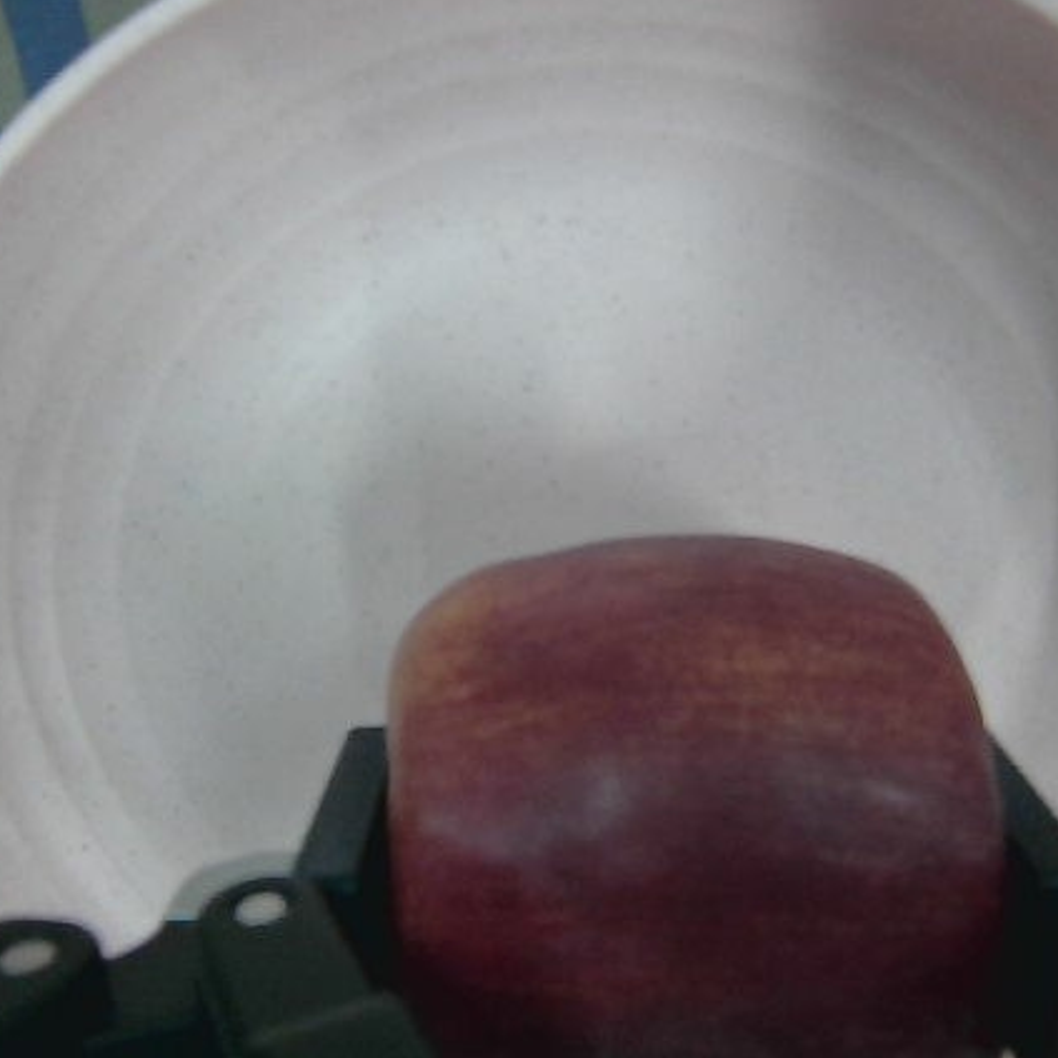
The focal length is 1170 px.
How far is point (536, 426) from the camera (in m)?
0.163
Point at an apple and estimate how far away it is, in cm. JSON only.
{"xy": [699, 811], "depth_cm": 11.3}
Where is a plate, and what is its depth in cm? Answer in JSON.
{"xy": [466, 236], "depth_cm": 15.3}
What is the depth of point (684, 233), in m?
0.153
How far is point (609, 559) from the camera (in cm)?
13.2
